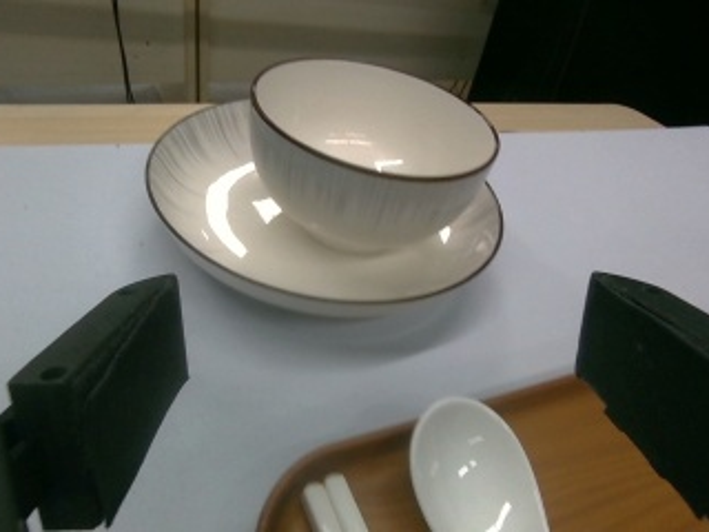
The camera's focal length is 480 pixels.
The white bowl at (x=375, y=149) width, in mm? Leave out the unit.
105
Compute the depth of the white bowl at (x=375, y=149) in camera coordinates. (Unit: mm) Leave out the unit.
265
I'm trying to tell which is farther from the camera, the white plate at (x=244, y=242) or the white spoon.
white plate
